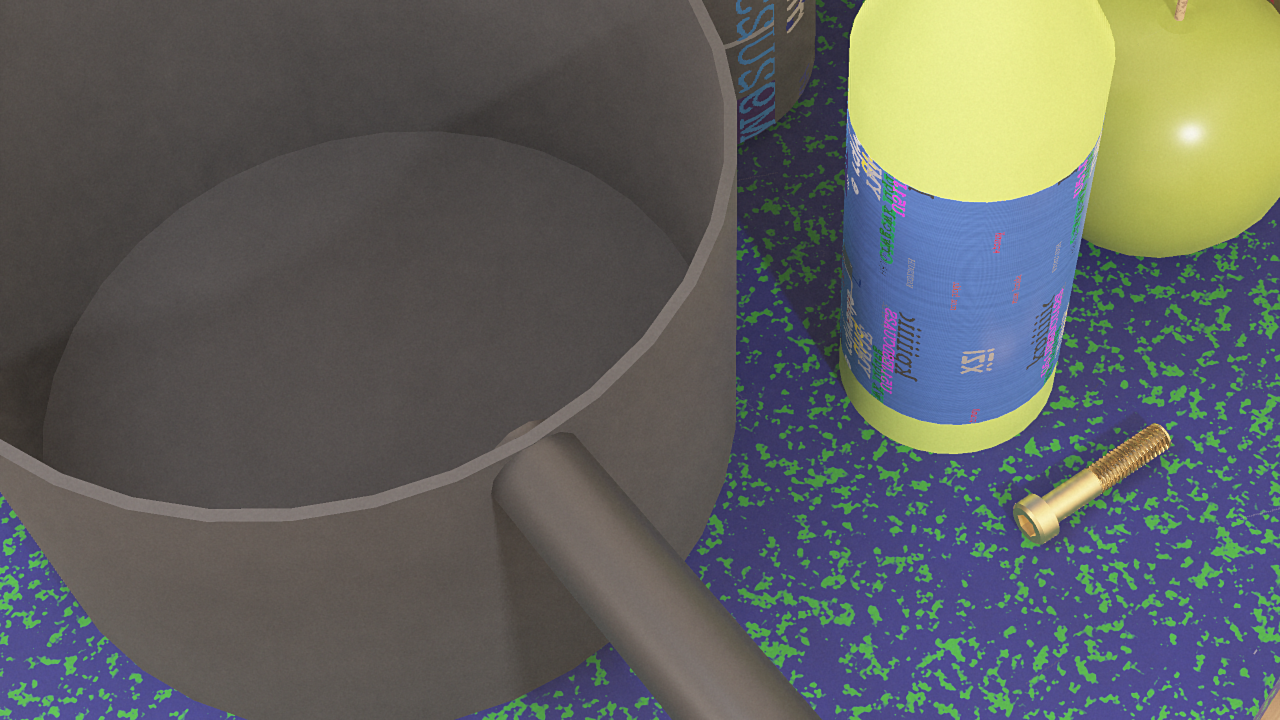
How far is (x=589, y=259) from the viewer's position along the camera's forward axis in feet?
1.954

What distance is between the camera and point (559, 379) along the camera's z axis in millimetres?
574

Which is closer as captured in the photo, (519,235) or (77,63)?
(77,63)

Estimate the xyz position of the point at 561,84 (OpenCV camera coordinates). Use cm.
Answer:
(-2.2, -7.7, 58.6)

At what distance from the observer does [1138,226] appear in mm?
550

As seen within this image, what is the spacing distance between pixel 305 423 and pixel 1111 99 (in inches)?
9.09

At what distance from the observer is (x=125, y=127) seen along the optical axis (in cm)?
57.9

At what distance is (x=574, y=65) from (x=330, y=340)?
10.2 cm

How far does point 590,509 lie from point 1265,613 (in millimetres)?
202

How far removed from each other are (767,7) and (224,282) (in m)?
0.173

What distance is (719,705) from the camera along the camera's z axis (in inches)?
15.15

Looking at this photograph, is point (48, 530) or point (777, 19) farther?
point (777, 19)

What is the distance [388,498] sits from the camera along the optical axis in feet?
1.404

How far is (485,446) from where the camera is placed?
56.4cm

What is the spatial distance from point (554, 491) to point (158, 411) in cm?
19.1

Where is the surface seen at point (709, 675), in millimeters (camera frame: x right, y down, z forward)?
(13, 59, 388)

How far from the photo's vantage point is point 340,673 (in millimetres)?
493

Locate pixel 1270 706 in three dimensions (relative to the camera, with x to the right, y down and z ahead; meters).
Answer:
(0.366, 0.201, 1.215)

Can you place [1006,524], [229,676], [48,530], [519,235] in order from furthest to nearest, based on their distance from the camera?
[519,235] > [1006,524] > [229,676] > [48,530]

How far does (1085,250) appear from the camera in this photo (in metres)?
0.592

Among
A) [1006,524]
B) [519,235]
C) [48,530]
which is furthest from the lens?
[519,235]

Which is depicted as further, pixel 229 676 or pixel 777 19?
pixel 777 19

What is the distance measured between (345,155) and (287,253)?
3.8 centimetres
